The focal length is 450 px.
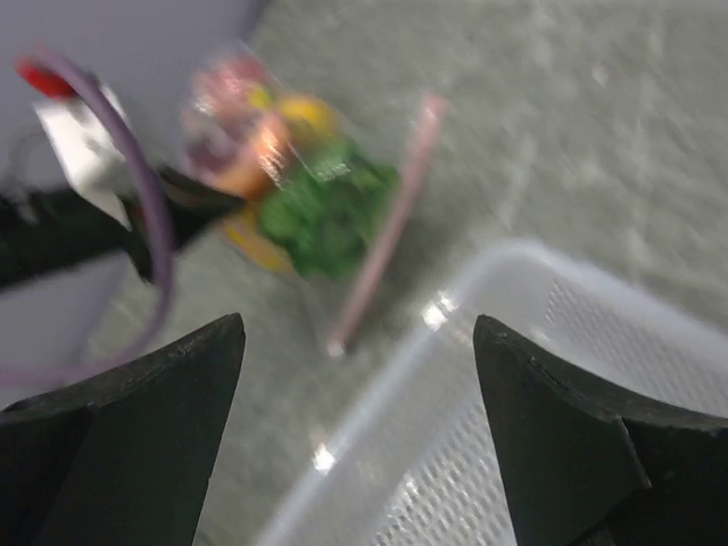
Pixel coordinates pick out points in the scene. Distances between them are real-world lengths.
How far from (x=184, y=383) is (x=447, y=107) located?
1.522 feet

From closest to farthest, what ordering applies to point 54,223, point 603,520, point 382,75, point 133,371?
point 603,520 → point 133,371 → point 54,223 → point 382,75

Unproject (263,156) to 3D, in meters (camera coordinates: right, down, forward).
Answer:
(-0.094, -0.098, 0.384)

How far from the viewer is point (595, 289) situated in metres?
0.28

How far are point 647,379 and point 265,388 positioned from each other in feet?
1.17

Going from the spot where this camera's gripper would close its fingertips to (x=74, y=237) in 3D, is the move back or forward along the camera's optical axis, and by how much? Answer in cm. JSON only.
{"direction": "forward", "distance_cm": 12.5}

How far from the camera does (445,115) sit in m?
0.50

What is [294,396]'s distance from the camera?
1.529ft

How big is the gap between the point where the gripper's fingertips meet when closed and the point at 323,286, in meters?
0.35

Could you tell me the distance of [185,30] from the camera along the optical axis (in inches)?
24.86

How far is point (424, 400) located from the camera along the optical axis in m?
0.37

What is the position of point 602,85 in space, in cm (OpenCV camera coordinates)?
(22.7, -18.2, 43.6)

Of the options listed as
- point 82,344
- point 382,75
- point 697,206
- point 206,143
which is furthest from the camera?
point 82,344

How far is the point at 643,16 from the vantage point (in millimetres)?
441

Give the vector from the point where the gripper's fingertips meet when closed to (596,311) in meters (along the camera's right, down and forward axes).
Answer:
(0.153, 0.008, 0.143)

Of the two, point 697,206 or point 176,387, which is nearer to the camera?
point 176,387

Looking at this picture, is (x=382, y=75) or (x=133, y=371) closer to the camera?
(x=133, y=371)

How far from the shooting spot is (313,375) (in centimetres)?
46.4

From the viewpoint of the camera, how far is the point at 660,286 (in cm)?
36.5

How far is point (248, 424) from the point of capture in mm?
477

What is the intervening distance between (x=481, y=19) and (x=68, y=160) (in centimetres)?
47.3

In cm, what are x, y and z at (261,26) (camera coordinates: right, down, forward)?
(-17.0, -37.2, 67.6)

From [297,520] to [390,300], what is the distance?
0.21 metres

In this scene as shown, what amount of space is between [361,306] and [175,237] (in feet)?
0.62

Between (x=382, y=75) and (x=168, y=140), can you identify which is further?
(x=168, y=140)

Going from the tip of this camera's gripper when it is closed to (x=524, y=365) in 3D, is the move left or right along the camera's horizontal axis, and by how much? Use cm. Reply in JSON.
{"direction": "right", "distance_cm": 4.0}

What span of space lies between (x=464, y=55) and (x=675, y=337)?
1.258 feet
